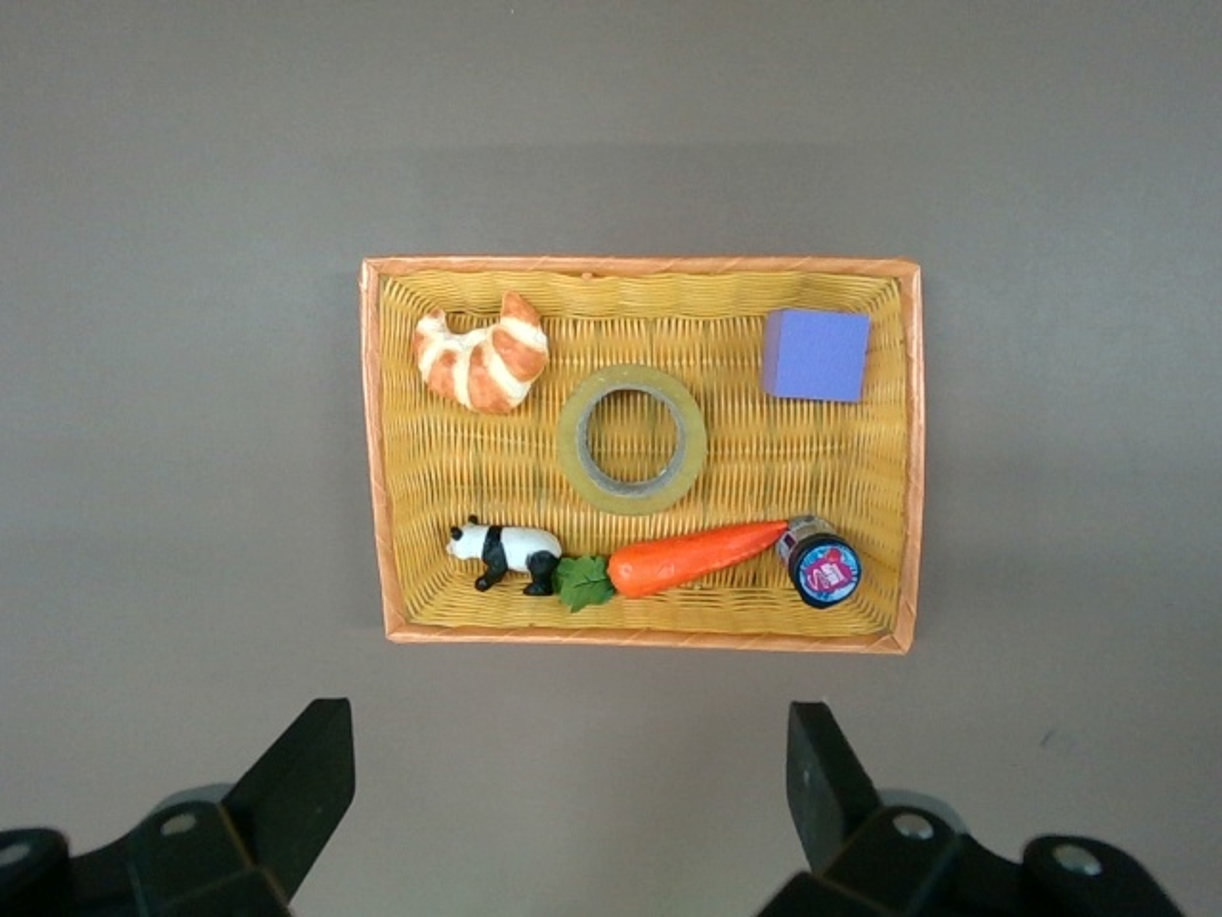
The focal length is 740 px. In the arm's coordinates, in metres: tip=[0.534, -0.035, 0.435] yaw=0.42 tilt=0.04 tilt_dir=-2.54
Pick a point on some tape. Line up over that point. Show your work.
Tape: pixel (625, 497)
Going straight down, the gripper lands at: (626, 498)
Gap right in the image ≈ -0.001 m
Gap up in the image ≈ 0.000 m
Image right, in the arm's axes = (cos(yaw), sin(yaw)) = (cos(0.42), sin(0.42)) = (0.913, 0.408)
Image up, in the arm's axes = (-sin(yaw), cos(yaw)) = (-0.408, 0.913)
Move = gap right × image right + gap up × image up = -0.001 × (0.913, 0.408) + 0.000 × (-0.408, 0.913) = (-0.001, 0.000) m
Target = tip + move = (0.534, -0.035) + (-0.001, 0.000) = (0.533, -0.035) m
Length of the move = √((-0.001)² + 0.000²) = 0.001 m
Already lined up (within 0.02 m)? 0.001 < 0.02, so yes
